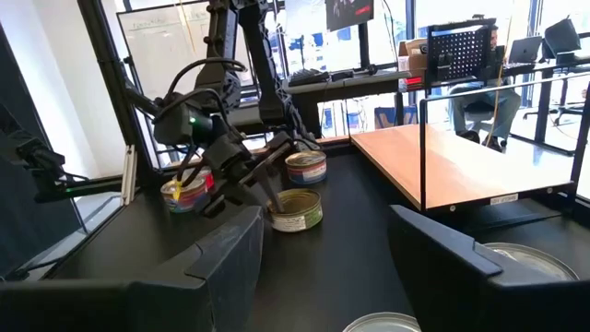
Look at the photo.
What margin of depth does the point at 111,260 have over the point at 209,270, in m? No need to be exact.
0.4 meters
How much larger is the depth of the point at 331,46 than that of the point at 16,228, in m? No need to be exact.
0.6 meters
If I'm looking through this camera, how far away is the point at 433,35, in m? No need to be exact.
1.5 meters
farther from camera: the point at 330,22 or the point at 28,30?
the point at 28,30
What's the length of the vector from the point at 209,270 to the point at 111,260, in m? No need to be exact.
0.5 meters
